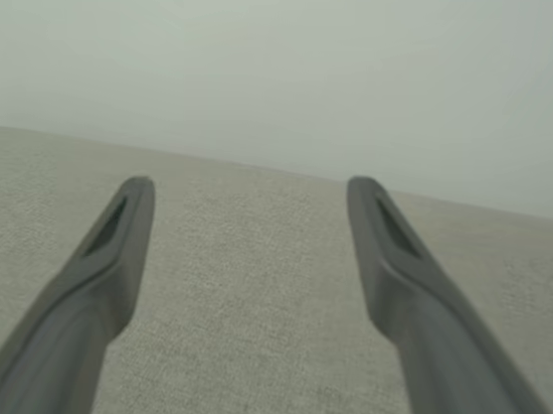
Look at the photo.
Query: For this image, determine the depth of pixel x=170, y=368.
(A) 26.3 centimetres
(B) 16.7 centimetres
Result: A
Query: When you look at this picture and think about how far things are from the camera, which would you say is nearer, pixel x=488, y=18 or pixel x=93, y=94?
(A) pixel x=93, y=94
(B) pixel x=488, y=18
Result: B
Query: How far away from the viewer does pixel x=491, y=225 sit?
(A) 41.3 centimetres
(B) 69.6 centimetres
Result: A
Query: I'd like the distance from the camera to pixel x=544, y=33.
(A) 49.7 centimetres
(B) 10.9 centimetres
(C) 23.3 centimetres
Result: A
Query: Along the viewing direction, how far away is pixel x=77, y=296?
(A) 16.0 centimetres
(B) 3.7 centimetres
(C) 1.8 centimetres
(D) 7.7 centimetres
Result: D
Query: Depth reading at pixel x=546, y=310?
(A) 31.7 centimetres
(B) 11.2 centimetres
(C) 18.8 centimetres
(D) 53.4 centimetres
Result: A
Query: What distance separates pixel x=77, y=296 from pixel x=488, y=18?
(A) 54.3 centimetres
(B) 96.9 centimetres
Result: A
Query: How far do you reckon pixel x=93, y=94 is from pixel x=491, y=225?
(A) 82.9 centimetres
(B) 118.5 centimetres
(C) 58.0 centimetres
Result: C
